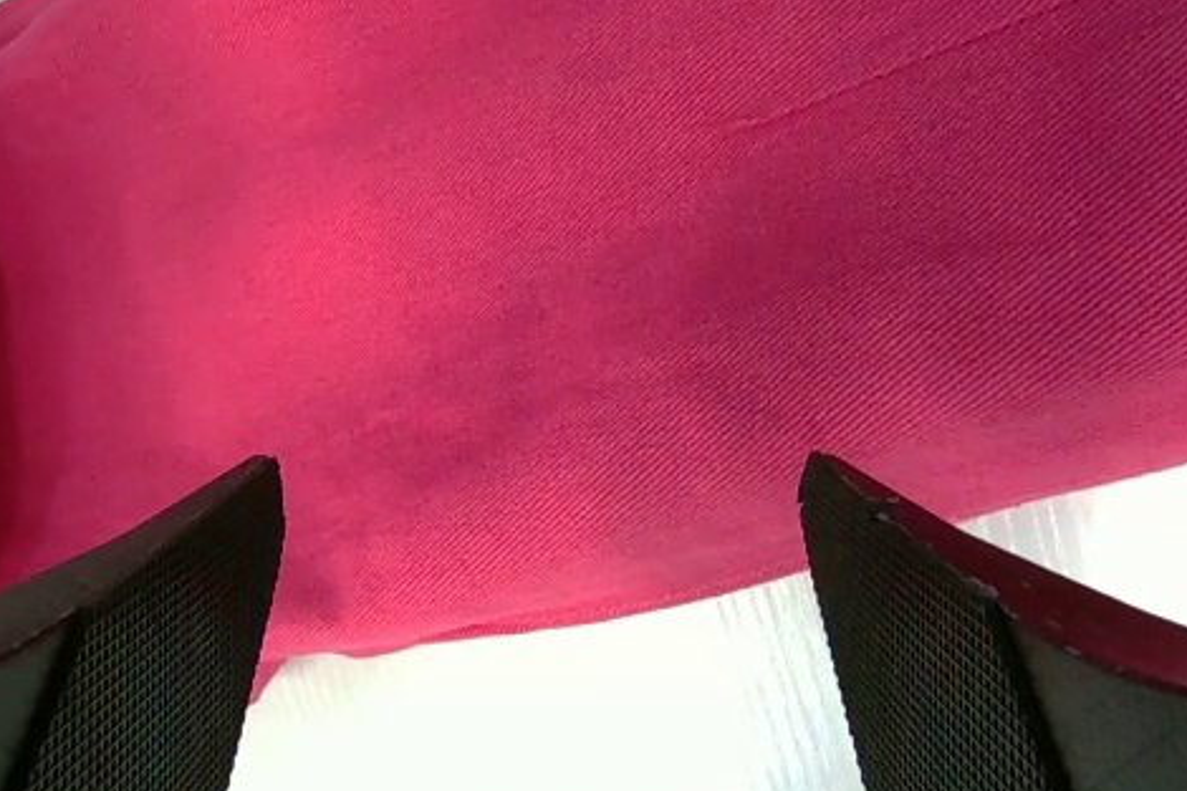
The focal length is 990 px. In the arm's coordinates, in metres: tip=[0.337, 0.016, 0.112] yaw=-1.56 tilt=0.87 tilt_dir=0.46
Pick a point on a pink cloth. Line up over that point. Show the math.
Pink cloth: pixel (614, 125)
Spot straight below the gripper: (681, 414)
Offset right in the image ≈ -0.023 m
Offset up in the image ≈ 0.062 m
Image right, in the arm's axes = (cos(yaw), sin(yaw)) = (cos(-1.56), sin(-1.56)) = (0.011, -1.000)
Image up, in the arm's axes = (-sin(yaw), cos(yaw)) = (1.000, 0.011)
Move = offset right * image right + offset up * image up = -0.023 * (0.011, -1.000) + 0.062 * (1.000, 0.011) = (0.062, 0.024) m
Goal = tip + move = (0.337, 0.016) + (0.062, 0.024) = (0.399, 0.040) m
Distance to move = sqrt(0.062^2 + 0.024^2) = 0.066 m
Lined up before moving (within 0.02 m)? 0.066 >= 0.02, so no
